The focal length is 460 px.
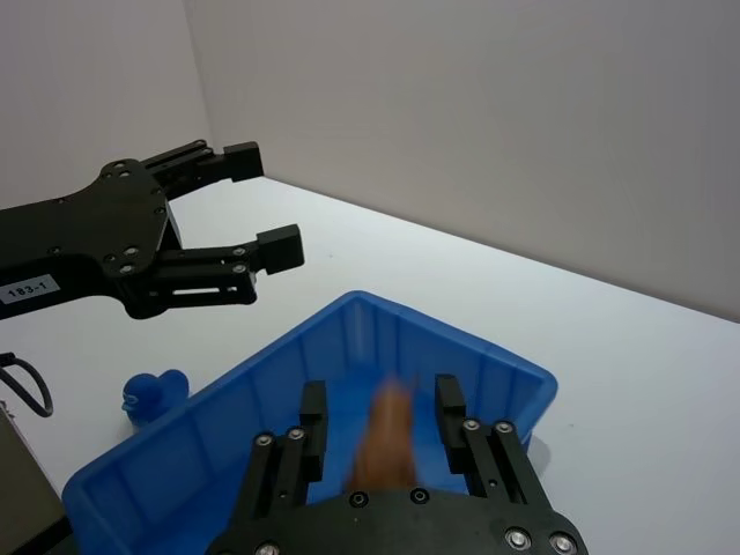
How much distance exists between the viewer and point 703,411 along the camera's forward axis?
1.134ft

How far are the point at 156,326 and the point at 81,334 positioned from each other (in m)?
0.075

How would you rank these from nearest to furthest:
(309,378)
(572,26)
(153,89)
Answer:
(309,378)
(572,26)
(153,89)

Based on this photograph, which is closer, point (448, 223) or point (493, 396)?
point (493, 396)

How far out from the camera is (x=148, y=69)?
705 mm

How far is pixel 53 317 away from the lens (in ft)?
1.623

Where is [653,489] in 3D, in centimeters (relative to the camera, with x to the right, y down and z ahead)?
(18.8, 13.9, 29.6)

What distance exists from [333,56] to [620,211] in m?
0.395

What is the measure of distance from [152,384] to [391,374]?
0.618ft

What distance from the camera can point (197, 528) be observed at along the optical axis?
11.02 inches

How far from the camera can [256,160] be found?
9.76 inches

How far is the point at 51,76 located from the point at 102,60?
0.074 meters

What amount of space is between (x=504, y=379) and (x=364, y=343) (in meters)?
0.127

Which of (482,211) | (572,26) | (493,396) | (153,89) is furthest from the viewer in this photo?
(153,89)

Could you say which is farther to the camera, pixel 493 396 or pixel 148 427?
pixel 493 396

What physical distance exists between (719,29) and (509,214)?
0.808ft

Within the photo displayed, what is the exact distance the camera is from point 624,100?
0.415 meters

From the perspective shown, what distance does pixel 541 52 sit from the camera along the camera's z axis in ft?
1.452

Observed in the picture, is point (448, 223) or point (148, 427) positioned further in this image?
point (448, 223)

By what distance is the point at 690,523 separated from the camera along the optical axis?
0.278 metres

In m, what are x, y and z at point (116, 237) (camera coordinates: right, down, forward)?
(-0.103, -0.017, 0.186)

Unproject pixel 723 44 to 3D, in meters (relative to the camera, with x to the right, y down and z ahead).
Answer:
(0.281, -0.185, 0.358)

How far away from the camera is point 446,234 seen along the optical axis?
0.591m
